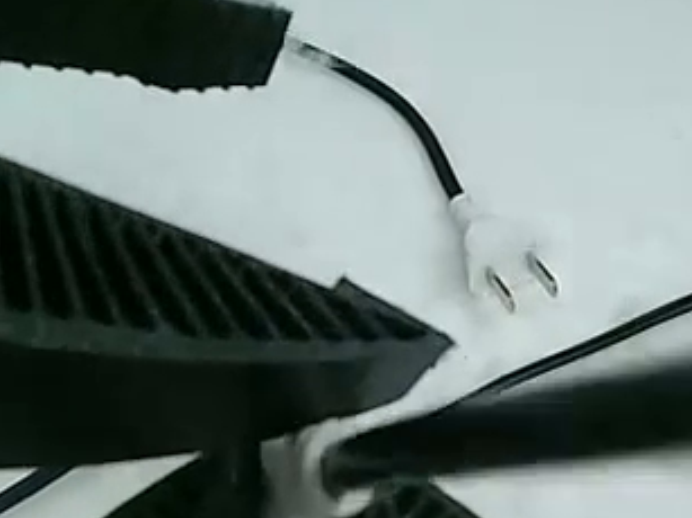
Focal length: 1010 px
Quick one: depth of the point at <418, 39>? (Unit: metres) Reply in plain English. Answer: The distance from the camera to the point at <418, 39> is 0.411 m.
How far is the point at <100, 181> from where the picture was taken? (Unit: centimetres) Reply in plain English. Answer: Looking through the camera, the point at <100, 181> is about 36.7 cm away.
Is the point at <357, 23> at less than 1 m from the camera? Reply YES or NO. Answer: YES
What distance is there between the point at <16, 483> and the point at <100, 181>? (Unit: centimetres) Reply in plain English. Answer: The real-world distance between the point at <16, 483> and the point at <100, 181> is approximately 13.6 cm.
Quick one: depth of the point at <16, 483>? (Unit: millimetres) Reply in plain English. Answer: The point at <16, 483> lies at roughly 261 mm from the camera.
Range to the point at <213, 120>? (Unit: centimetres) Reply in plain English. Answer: Measured from the camera, the point at <213, 120> is 38.7 cm away.
